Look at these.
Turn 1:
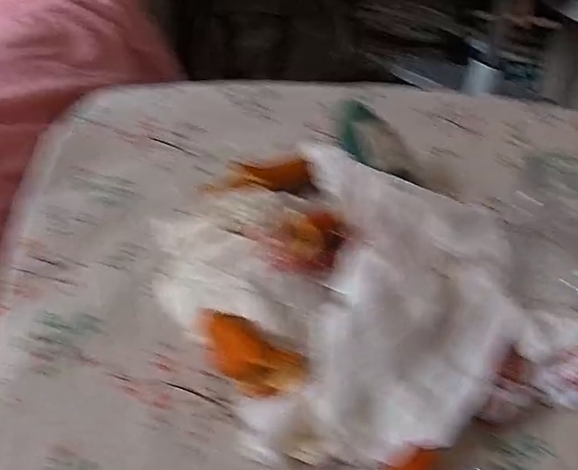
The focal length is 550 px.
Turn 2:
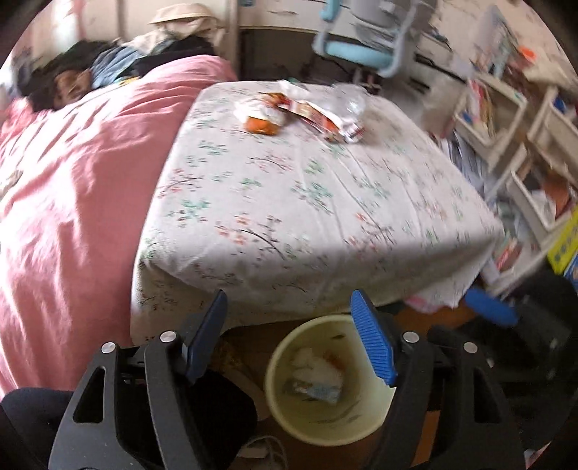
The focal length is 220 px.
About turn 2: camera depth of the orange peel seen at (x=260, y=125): 30.4 centimeters
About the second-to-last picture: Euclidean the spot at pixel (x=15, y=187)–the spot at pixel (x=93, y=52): 20.3 centimeters
